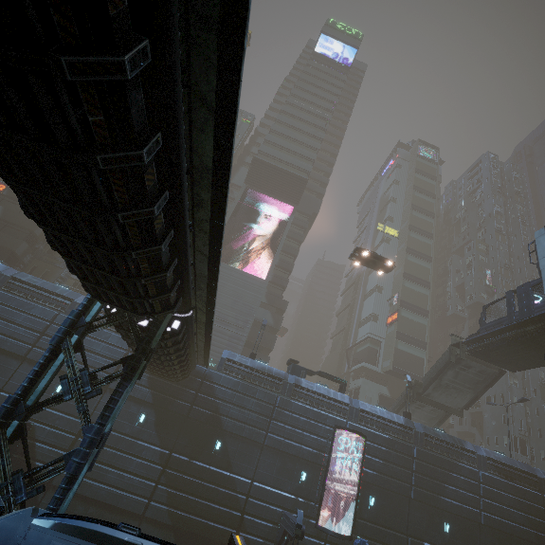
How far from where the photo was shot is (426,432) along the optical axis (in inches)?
997

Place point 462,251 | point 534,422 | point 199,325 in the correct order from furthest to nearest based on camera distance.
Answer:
point 462,251 > point 534,422 > point 199,325

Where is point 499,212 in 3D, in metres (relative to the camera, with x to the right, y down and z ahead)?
(48.93, -12.86, 64.18)

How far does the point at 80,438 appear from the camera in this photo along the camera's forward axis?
2014 centimetres

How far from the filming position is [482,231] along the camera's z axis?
64559 mm

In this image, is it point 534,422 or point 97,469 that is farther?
point 534,422

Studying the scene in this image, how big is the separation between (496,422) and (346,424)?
115 ft

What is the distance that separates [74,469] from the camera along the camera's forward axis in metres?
8.79

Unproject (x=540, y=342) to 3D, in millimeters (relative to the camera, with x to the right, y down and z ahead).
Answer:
(19428, 5081, 21174)

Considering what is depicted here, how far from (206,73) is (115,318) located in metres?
10.2

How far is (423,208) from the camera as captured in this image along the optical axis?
64088mm

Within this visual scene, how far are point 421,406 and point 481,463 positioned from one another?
7.28 m

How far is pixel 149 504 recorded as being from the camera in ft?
62.9

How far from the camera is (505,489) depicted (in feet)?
78.2

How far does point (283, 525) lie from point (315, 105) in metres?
61.9

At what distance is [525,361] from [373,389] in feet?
81.4

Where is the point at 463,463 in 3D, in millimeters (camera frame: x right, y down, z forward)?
(16319, 16227, 24855)

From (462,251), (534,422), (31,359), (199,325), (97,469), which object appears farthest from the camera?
(462,251)

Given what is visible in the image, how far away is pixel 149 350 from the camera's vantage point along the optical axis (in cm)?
1123

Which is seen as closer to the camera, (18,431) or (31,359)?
(18,431)

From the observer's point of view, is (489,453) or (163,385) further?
(489,453)

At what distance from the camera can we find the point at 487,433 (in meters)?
44.2

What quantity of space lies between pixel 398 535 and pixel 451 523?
4.75 m
